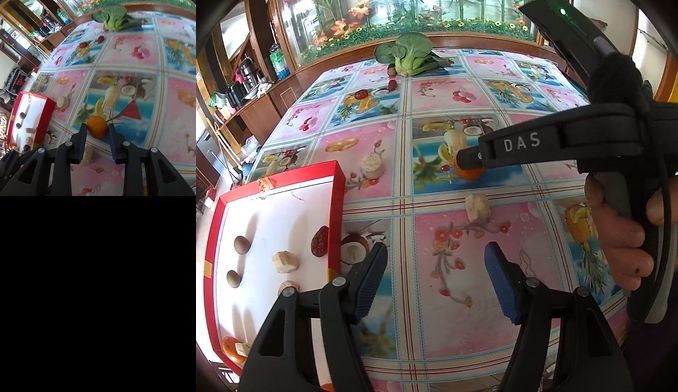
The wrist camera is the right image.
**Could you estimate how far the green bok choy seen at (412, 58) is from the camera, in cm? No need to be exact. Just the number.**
30

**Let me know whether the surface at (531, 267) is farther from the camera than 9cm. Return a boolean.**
true

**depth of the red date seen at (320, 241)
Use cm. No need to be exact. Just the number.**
14

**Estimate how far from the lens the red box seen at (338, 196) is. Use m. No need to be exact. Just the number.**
0.16

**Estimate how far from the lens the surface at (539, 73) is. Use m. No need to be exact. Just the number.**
0.37

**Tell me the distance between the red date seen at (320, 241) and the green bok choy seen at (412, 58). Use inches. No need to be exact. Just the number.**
15

